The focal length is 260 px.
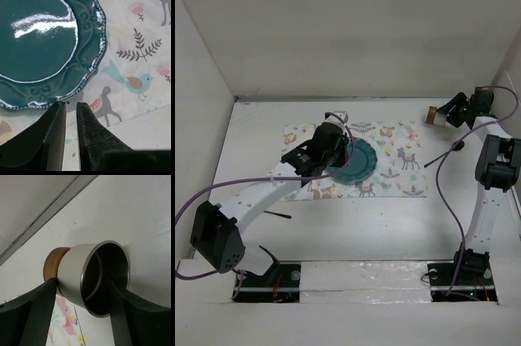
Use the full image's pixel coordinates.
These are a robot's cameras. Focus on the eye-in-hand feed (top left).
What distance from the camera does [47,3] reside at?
13.46 inches

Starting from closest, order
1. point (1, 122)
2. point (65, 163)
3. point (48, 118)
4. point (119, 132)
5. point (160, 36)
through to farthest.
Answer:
point (48, 118)
point (1, 122)
point (65, 163)
point (119, 132)
point (160, 36)

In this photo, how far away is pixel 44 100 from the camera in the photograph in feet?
1.053

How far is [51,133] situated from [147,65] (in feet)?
1.007

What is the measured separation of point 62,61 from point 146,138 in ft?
0.537

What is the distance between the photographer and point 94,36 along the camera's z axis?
0.347 meters

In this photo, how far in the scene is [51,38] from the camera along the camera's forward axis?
340 mm

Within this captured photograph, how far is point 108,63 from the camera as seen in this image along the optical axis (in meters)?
0.367

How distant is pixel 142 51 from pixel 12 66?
18.6 centimetres

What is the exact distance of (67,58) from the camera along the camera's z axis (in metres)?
0.344

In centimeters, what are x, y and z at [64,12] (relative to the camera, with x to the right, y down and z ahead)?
(-2.8, -9.8, 34.7)

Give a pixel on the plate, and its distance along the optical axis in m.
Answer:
(21,41), 0.331 m

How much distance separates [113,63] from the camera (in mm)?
369

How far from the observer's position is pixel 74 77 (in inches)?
13.25

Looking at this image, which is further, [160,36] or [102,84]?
[160,36]

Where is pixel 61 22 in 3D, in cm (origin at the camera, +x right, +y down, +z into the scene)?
(-3.2, -8.4, 34.6)

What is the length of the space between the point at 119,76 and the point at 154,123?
8.5 cm

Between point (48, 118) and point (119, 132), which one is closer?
point (48, 118)
